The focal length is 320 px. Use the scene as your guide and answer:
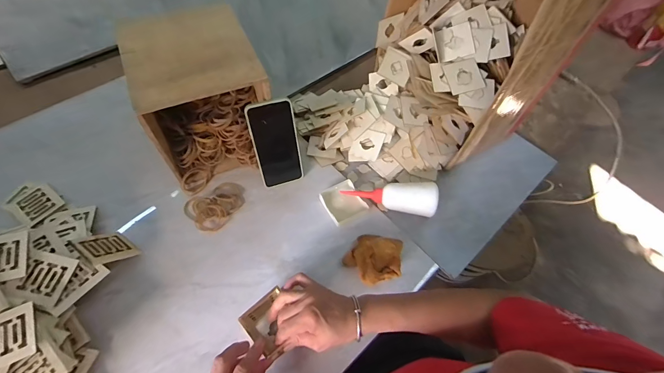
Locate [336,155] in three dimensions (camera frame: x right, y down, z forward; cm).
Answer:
(1.0, -6.6, 67.2)

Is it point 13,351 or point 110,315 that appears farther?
point 110,315

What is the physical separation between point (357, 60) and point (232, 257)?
609mm

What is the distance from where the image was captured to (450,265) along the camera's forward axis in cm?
56.1

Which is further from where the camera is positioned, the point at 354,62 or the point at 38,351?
the point at 354,62

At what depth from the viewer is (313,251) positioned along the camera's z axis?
0.568m

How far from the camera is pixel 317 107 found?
708 mm

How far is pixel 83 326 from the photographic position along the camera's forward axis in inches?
18.66

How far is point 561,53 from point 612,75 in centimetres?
77.3

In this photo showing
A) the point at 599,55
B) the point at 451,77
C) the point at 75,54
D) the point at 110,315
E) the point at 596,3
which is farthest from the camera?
the point at 599,55

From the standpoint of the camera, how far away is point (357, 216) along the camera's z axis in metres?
0.601

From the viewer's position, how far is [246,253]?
22.11 inches

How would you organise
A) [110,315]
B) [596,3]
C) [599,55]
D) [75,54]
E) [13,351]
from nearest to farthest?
[13,351] < [596,3] < [110,315] < [75,54] < [599,55]

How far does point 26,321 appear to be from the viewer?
404 mm

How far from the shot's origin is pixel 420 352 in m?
0.533

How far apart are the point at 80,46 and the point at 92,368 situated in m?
0.786

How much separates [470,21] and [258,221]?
0.539 metres

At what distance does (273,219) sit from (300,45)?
0.532 m

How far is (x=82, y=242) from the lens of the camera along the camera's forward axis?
1.641 ft

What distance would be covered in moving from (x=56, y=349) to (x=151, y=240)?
192 mm

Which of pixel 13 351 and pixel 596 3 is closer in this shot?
pixel 13 351

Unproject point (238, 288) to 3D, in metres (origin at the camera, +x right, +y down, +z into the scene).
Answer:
(-0.157, 0.171, 0.528)

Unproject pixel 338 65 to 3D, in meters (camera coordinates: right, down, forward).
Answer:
(0.018, -0.321, 0.844)
